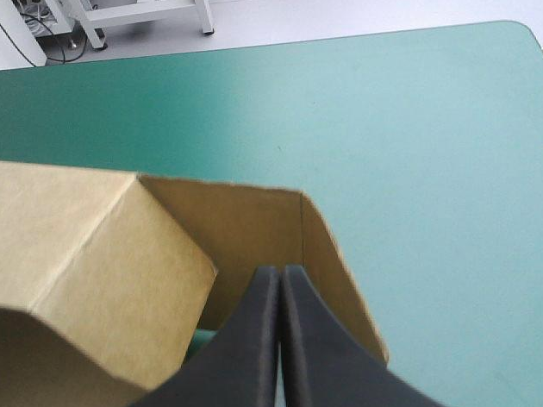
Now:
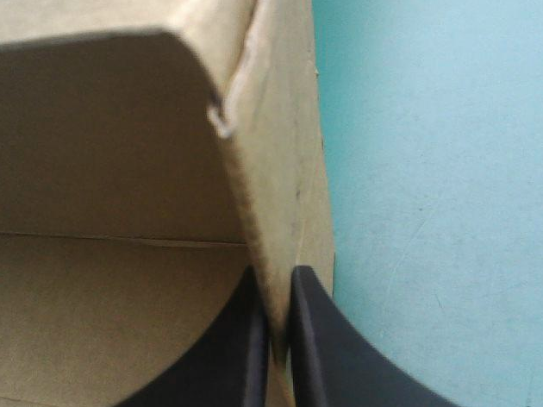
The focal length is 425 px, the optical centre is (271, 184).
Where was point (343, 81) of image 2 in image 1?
[169, 144]
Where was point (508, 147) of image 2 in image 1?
[254, 169]
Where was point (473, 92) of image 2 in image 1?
[238, 143]
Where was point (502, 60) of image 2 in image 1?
[253, 124]
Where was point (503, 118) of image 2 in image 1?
[252, 155]
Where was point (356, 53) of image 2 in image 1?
[176, 126]
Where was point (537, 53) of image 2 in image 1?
[270, 118]
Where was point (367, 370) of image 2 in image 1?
on the gripper
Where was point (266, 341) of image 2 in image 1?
on the gripper
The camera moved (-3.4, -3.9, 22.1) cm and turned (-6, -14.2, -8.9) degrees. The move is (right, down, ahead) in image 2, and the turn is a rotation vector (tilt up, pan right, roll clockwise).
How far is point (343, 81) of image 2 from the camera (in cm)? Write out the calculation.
Match in image 1: (169, 144)
Lens distortion: small
Corrected for the turn = (169, 144) rotated by (6, 14.2, 8.9) degrees = (286, 93)
Disparity in x = 286 − 343 = -57 px
Pixels from centre = 286 − 271 = 15 px
Depth = (focal length × move right − pixels from centre × move ahead) / disparity = (425 × (-3.4) − 15 × 22.1) / (-57) = (-1445 − 331.5) / (-57) = -1776.5 / (-57) = 31.2 cm
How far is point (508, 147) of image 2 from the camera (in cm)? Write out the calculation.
Match in image 1: (254, 169)
Lens distortion: small
Corrected for the turn = (254, 169) rotated by (6, 14.2, 8.9) degrees = (367, 129)
Disparity in x = 367 − 508 = -141 px
Pixels from centre = 367 − 271 = 96 px
Depth = (focal length × move right − pixels from centre × move ahead) / disparity = (425 × (-3.4) − 96 × 22.1) / (-141) = (-1445 − 2121.6) / (-141) = -3566.6 / (-141) = 25.3 cm
